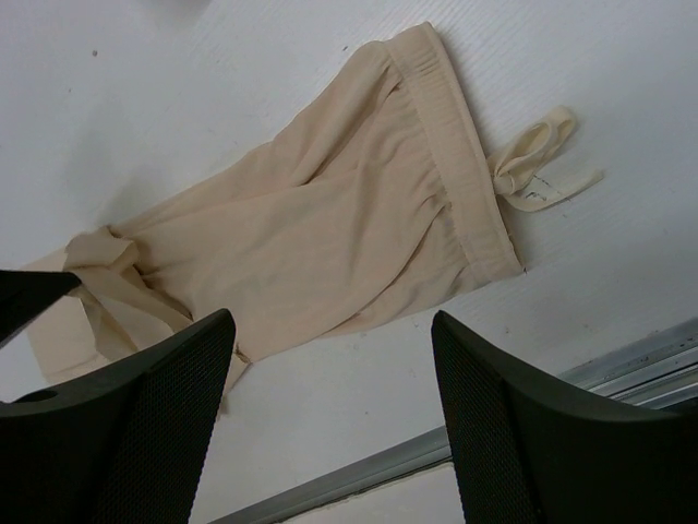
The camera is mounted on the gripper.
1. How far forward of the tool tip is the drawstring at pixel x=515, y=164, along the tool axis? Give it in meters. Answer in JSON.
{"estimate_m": 0.151}
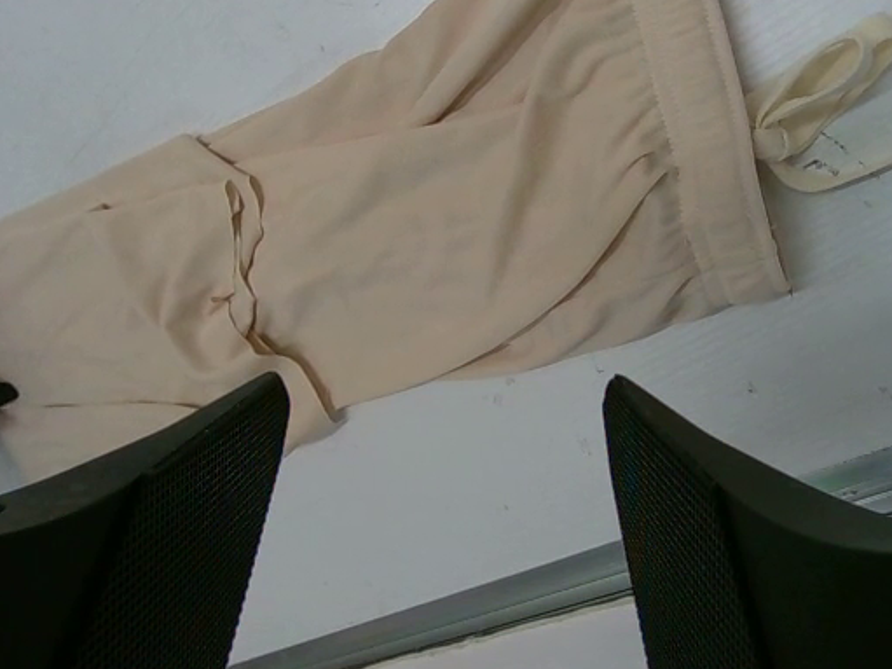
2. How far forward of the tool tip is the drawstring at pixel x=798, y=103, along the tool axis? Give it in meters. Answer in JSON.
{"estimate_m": 0.153}
